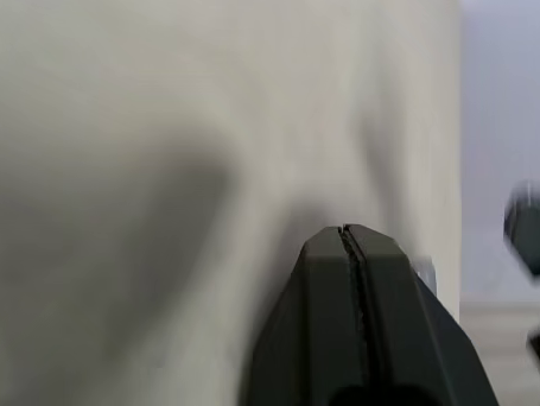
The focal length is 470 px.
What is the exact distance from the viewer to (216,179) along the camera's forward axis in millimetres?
85

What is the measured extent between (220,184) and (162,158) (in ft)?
0.04

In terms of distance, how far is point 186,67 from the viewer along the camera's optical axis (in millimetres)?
81

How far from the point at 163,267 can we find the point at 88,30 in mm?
38

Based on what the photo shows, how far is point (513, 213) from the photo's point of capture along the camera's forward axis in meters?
0.17

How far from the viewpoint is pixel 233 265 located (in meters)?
0.09

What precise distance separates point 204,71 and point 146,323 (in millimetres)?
44

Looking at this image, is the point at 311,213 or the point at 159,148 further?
the point at 311,213

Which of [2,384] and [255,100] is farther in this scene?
[255,100]

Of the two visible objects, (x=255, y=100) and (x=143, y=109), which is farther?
(x=255, y=100)

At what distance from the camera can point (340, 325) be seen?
63mm

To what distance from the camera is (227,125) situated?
0.09m

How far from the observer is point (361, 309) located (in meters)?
0.07

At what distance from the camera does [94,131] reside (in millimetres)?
71

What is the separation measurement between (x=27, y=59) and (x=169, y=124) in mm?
22

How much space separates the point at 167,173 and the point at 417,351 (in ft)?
0.15

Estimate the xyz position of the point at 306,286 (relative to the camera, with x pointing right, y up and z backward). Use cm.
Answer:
(0.5, -1.2, -6.9)

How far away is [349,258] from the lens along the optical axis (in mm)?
75

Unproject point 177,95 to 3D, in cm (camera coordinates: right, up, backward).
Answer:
(-1.5, 1.8, -7.9)

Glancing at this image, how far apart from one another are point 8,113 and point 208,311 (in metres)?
0.04

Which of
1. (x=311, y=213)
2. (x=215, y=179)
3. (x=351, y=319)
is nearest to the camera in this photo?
(x=351, y=319)

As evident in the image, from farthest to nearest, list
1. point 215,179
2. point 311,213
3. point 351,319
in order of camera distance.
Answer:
1. point 311,213
2. point 215,179
3. point 351,319

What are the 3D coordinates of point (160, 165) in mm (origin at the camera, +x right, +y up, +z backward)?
(-17, 6, -75)
